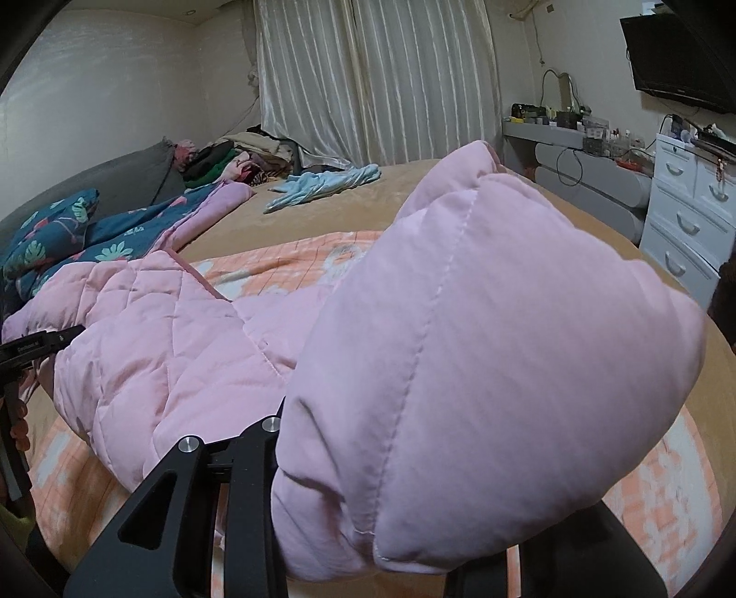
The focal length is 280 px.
(1) Identify whichever of point (x=264, y=207) and point (x=295, y=163) lies farther from the camera. Answer in JSON.
Solution: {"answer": "point (x=295, y=163)"}
(2) From point (x=447, y=270), how far is the pale curtains seen at (x=376, y=78) in m? Answer in JSON.
Solution: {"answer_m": 2.75}
(3) Point (x=536, y=140) — depth in m? Answer in JSON.
Solution: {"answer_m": 1.64}
(4) Taking 1 meter as the threshold, is the pale curtains seen at (x=376, y=78) beyond it from the camera? Answer in JSON.
Solution: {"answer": true}
(5) Give me the range from the camera to point (x=447, y=270). Use m. Answer in JSON.
Solution: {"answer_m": 0.06}
